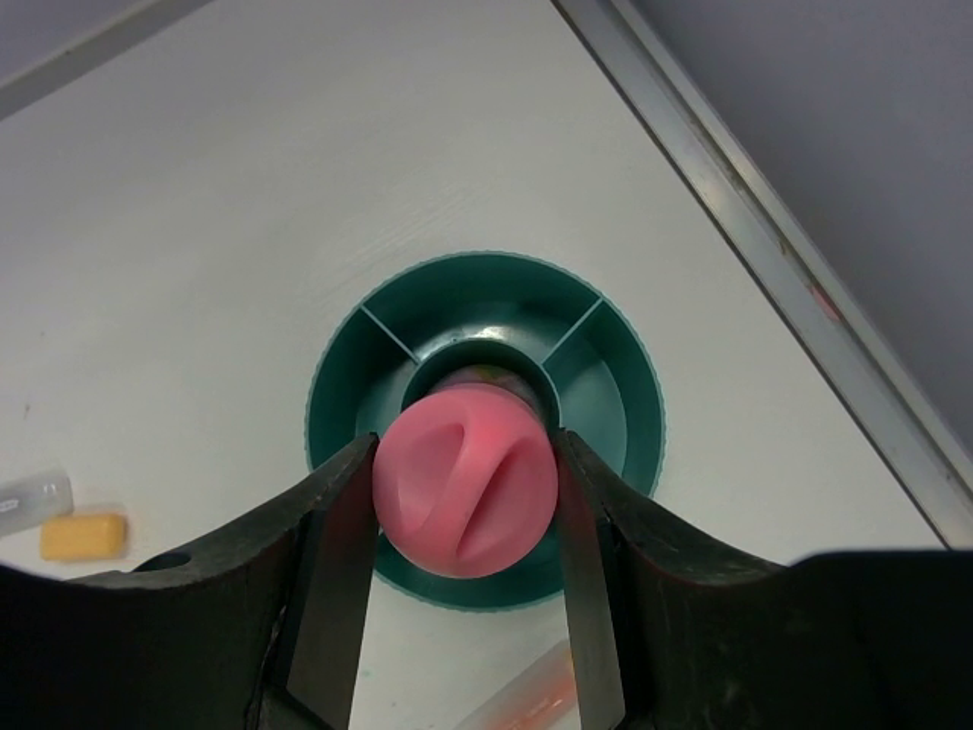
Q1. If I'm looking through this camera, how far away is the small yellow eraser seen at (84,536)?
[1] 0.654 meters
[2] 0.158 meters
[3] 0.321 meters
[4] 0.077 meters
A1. [3] 0.321 meters

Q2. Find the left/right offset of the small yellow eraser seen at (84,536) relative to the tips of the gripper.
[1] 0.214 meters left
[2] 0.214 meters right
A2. [1] 0.214 meters left

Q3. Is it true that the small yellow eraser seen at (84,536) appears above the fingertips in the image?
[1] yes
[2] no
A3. [2] no

